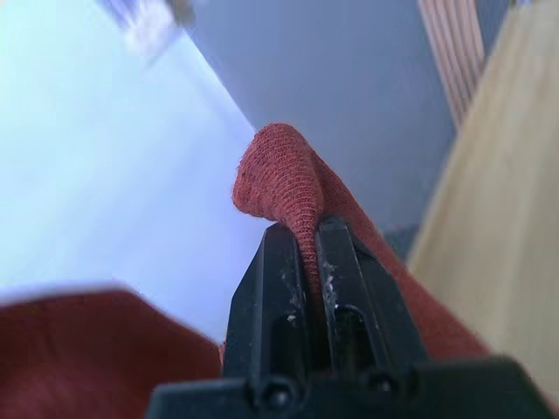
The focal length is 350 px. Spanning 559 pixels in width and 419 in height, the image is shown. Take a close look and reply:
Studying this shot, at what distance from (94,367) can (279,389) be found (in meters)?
0.105

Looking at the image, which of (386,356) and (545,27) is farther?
(545,27)

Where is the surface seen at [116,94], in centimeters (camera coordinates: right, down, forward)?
(-39.6, -27.1, 80.1)

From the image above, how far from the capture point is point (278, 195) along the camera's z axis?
95 millimetres

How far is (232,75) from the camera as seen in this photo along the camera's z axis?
0.889 meters

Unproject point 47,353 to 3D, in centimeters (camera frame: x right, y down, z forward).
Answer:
(-8.6, 5.2, 12.2)

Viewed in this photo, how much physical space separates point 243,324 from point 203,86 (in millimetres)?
975

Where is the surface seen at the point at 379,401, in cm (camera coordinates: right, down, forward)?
(1.3, 2.7, 4.8)

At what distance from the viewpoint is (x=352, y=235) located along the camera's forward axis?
0.081 m

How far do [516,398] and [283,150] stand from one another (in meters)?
0.075

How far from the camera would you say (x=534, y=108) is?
26.0cm

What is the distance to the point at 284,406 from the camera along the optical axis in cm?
5.2

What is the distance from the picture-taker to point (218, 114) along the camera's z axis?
3.238 feet

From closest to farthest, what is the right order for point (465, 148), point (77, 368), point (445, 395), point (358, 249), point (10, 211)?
point (445, 395)
point (358, 249)
point (77, 368)
point (465, 148)
point (10, 211)

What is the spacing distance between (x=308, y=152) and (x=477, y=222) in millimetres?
177

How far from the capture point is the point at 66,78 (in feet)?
2.398

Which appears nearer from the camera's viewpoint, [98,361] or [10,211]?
[98,361]

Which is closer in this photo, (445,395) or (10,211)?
(445,395)

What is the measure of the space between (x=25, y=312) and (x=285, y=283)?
11.5cm

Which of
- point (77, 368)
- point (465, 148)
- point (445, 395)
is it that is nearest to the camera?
point (445, 395)

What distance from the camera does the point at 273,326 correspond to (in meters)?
0.062

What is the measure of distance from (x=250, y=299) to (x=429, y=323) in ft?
0.185

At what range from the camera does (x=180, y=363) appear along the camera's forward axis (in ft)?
0.468
